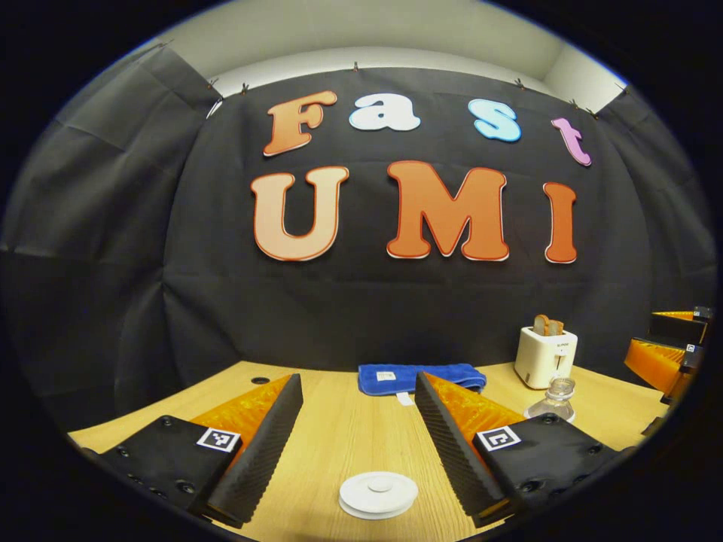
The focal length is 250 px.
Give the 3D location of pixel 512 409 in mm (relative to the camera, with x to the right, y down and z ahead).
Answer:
(343, 350, 376)

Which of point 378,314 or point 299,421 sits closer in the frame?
point 299,421

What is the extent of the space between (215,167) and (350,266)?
0.64 meters

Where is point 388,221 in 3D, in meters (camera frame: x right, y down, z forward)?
(0.078, -0.158, 0.663)

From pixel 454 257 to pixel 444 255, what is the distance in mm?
30

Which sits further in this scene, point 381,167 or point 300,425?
point 381,167

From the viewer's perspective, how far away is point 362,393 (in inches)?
22.02

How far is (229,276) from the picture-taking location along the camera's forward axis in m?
0.69

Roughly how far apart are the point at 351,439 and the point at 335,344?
36.5 centimetres

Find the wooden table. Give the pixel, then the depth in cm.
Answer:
(355, 429), 38.3 cm

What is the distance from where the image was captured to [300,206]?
69.7 centimetres

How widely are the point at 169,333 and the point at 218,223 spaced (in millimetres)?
451

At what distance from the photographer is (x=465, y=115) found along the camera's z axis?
63.8 cm

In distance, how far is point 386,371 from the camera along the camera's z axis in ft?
2.10

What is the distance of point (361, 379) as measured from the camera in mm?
608

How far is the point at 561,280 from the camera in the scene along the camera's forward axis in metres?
0.58

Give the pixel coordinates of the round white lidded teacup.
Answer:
[378, 494]

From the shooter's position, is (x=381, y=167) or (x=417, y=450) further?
(x=381, y=167)

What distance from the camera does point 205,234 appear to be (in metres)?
0.66
